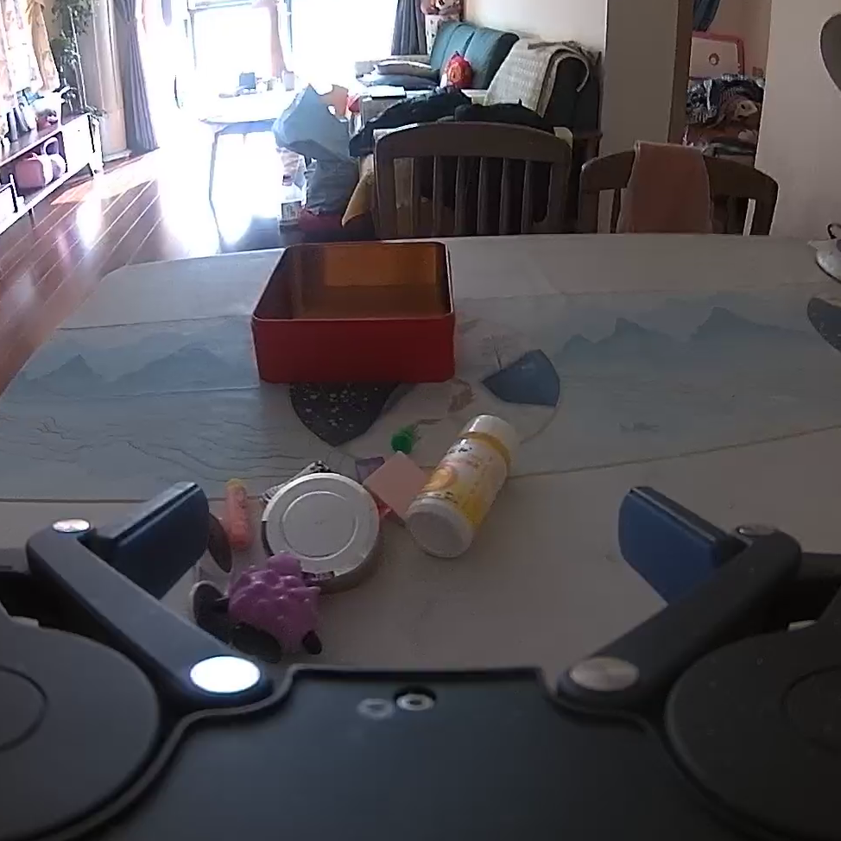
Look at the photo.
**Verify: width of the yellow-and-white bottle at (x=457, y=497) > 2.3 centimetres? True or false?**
true

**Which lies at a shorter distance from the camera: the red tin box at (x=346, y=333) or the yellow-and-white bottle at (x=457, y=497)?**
Looks like the yellow-and-white bottle.

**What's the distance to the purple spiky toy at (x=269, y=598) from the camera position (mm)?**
It's 313 millimetres away.

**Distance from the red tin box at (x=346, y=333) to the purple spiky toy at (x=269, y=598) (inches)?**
About 10.7 inches, straight-line.

